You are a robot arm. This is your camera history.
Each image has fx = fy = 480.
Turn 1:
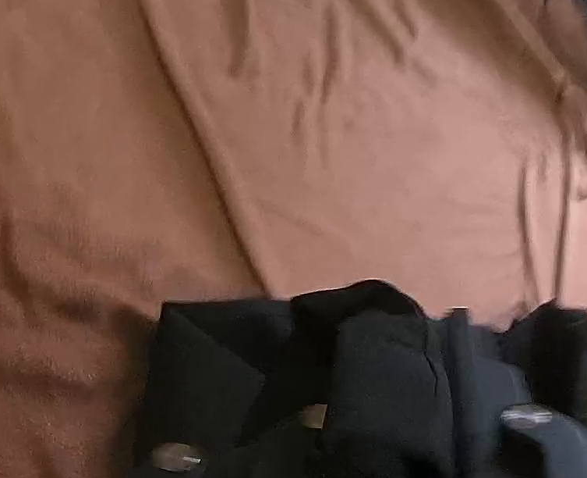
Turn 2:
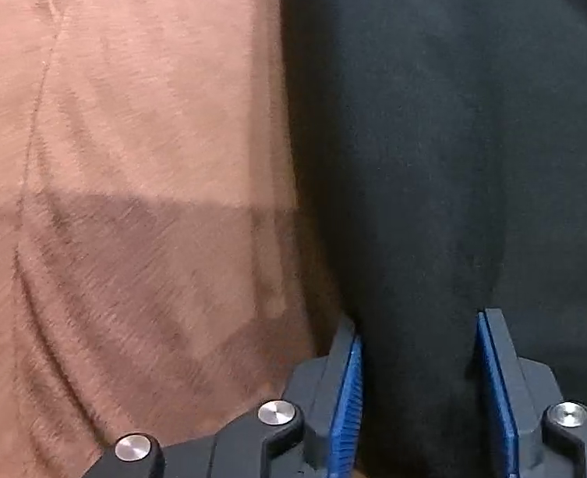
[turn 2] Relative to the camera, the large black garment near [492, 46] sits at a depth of 15.1 centimeters.
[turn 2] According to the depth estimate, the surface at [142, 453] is 7.7 centimeters from the camera.
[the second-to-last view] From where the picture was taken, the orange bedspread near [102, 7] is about 27.2 centimeters away.
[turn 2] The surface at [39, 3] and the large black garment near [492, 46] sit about 18.4 centimeters from each other.
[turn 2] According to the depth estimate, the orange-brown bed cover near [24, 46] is 15.7 centimeters from the camera.
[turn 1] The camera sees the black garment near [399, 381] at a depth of 8.8 centimeters.
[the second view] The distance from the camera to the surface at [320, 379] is 9.6 centimeters.
